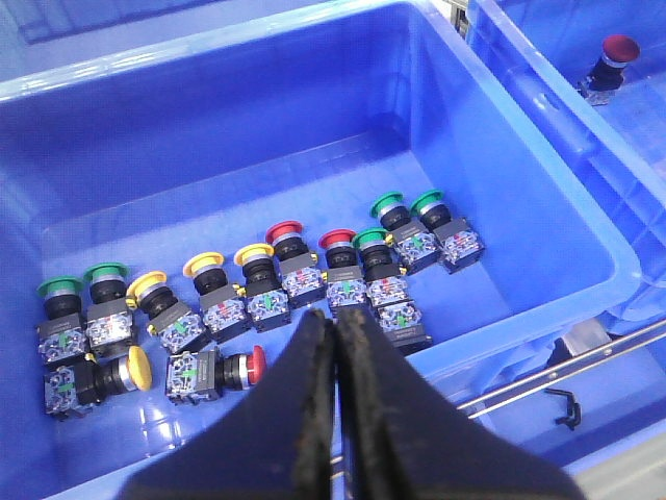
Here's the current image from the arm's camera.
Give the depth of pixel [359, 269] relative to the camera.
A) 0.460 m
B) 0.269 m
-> A)
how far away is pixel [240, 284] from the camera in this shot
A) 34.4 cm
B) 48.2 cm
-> B)
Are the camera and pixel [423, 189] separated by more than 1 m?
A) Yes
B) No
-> B)
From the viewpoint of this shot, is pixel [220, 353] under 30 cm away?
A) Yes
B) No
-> B)
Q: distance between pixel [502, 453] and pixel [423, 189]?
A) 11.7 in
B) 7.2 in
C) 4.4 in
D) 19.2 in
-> D)
